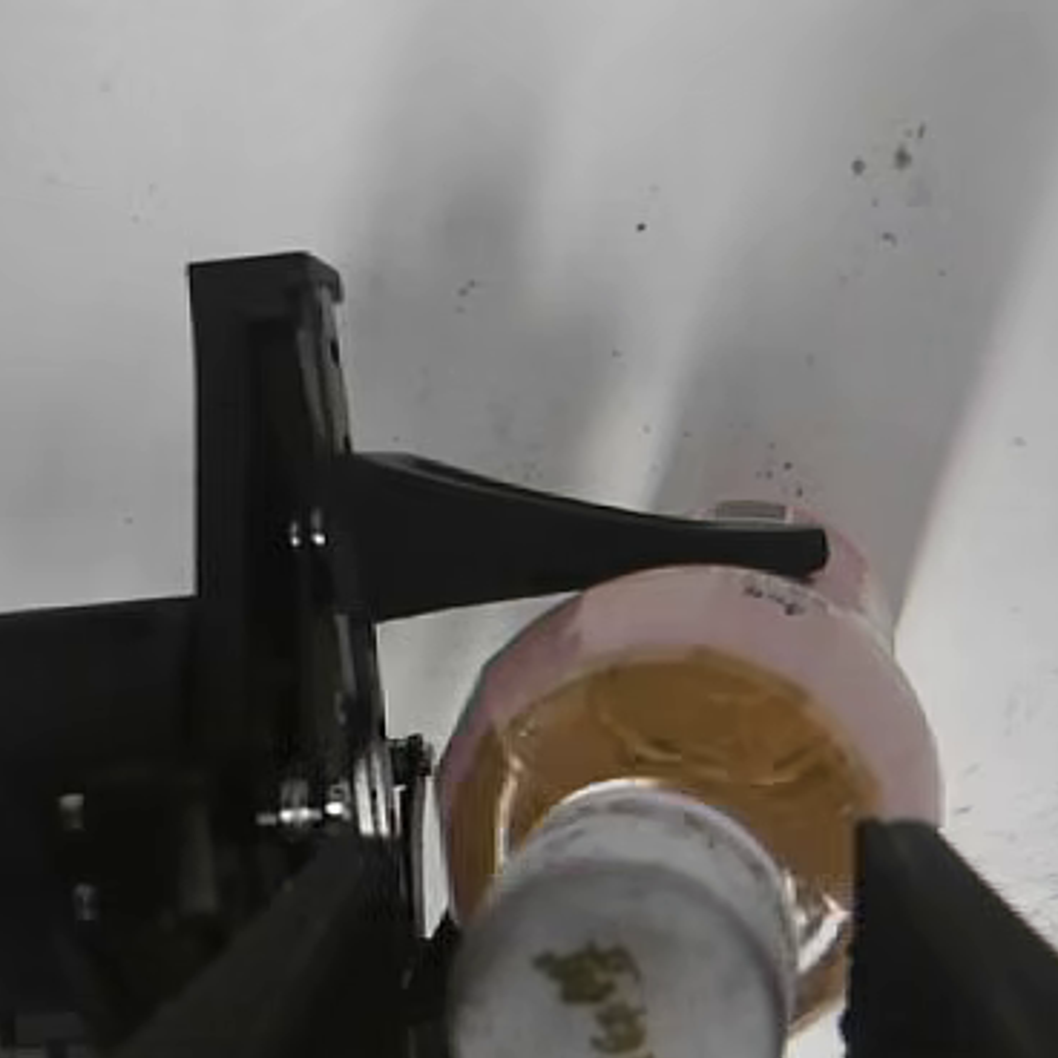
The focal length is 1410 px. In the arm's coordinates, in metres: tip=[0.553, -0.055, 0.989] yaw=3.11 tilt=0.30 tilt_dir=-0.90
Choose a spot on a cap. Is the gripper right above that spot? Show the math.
Cap: at (622, 996)
Spot straight below the gripper: (629, 932)
Error right in the picture ≈ 0.000 m
Error up in the picture ≈ -0.003 m
Picture right, in the arm's axes = (cos(yaw), sin(yaw)) = (cos(3.11), sin(3.11)) = (-1.000, 0.032)
Picture up, in the arm's axes = (-sin(yaw), cos(yaw)) = (-0.032, -1.000)
Move = error right · picture right + error up · picture up = 0.000 · (-1.000, 0.032) + (-0.003) · (-0.032, -1.000) = (0.000, 0.003) m
Goal = tip + move = (0.553, -0.055) + (0.000, 0.003) = (0.553, -0.052) m
Length of the move = √(0.000² + 0.003²) = 0.003 m
Lined up (within 0.02 m)? 0.003 < 0.02, so yes
